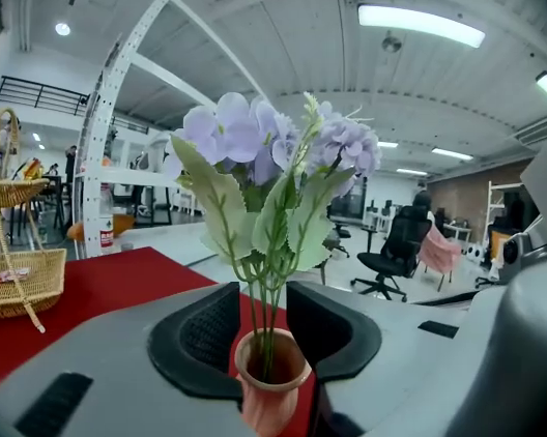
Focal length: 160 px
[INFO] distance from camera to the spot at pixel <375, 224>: 4.92 metres
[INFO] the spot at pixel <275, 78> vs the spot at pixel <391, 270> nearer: the spot at pixel <391, 270>
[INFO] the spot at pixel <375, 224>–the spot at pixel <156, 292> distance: 5.95 metres
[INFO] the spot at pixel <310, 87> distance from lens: 2.08 metres
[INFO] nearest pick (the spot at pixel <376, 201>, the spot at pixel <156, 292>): the spot at pixel <156, 292>
